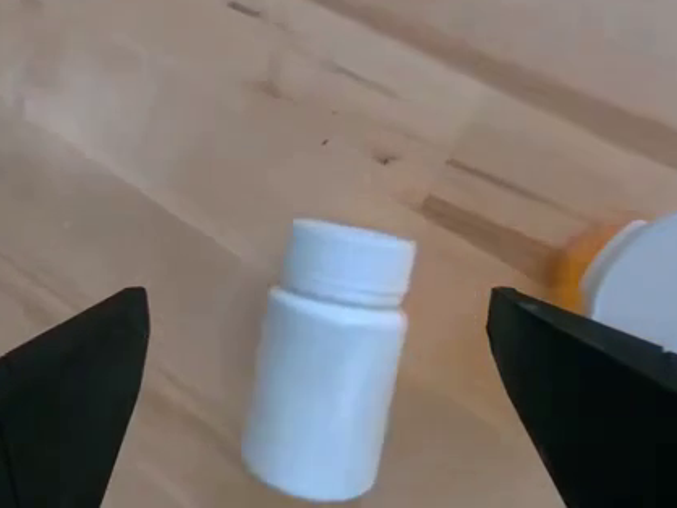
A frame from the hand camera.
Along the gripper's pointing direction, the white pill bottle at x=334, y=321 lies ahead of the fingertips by 2cm.
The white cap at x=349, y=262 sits 3cm from the gripper's fingertips.
